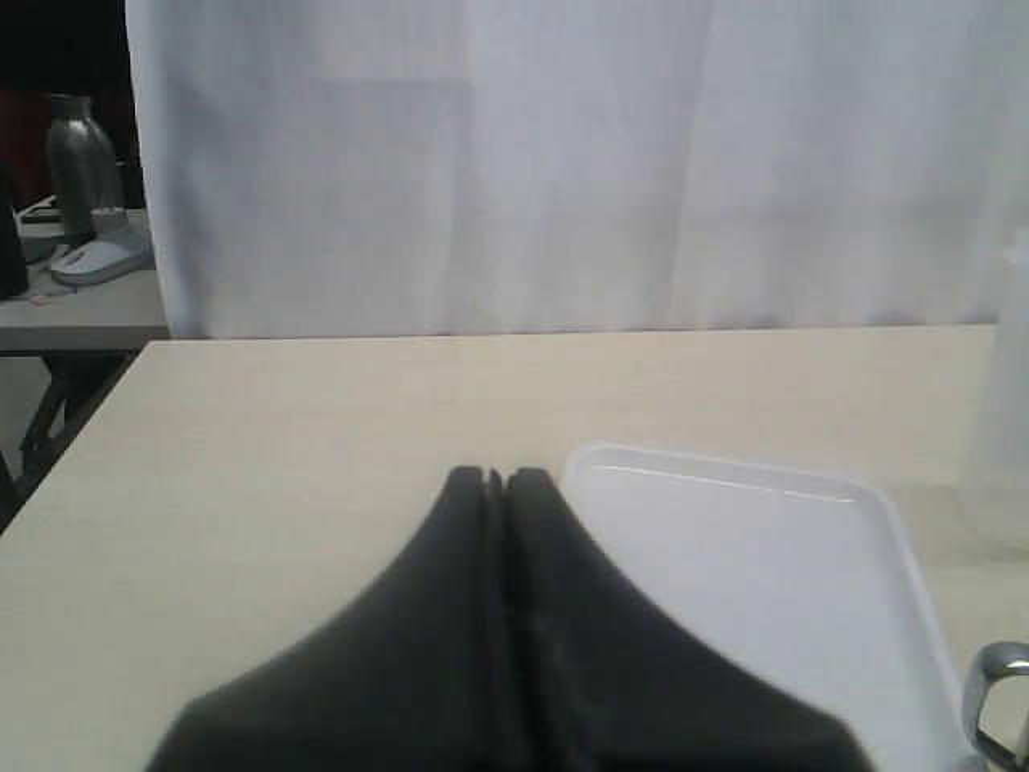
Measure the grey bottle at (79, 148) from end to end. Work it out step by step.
Actual size ≈ 16.6 cm
Edges: (69, 95), (92, 210)
Apparent size = √((92 − 69)² + (210 − 95)²) = 117 px
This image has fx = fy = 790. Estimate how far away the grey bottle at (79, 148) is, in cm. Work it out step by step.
Depth = focal length × actual size / apparent size = 790 × 16.6 / 117 = 112.1 cm
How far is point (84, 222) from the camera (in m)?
1.22
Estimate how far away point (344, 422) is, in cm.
58.0
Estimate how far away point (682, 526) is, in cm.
46.9
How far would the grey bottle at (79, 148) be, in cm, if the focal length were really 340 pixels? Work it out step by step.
Depth = focal length × actual size / apparent size = 340 × 16.6 / 117 = 48.2 cm
